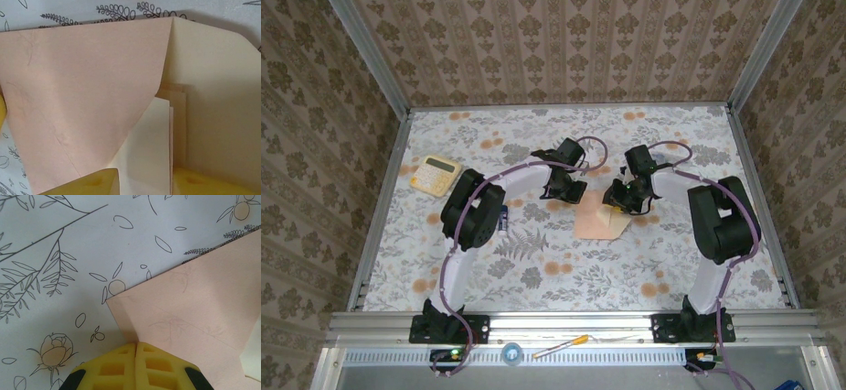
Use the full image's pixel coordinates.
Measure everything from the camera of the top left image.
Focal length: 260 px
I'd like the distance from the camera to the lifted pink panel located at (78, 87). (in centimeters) 10.5 cm
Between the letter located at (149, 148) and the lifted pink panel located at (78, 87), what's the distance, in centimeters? 3.6 cm
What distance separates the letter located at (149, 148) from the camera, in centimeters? 9.5 cm
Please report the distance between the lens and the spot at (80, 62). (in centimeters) 9.9 cm
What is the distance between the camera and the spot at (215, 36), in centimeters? 6.9 cm
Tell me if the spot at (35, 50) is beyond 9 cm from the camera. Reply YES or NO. YES
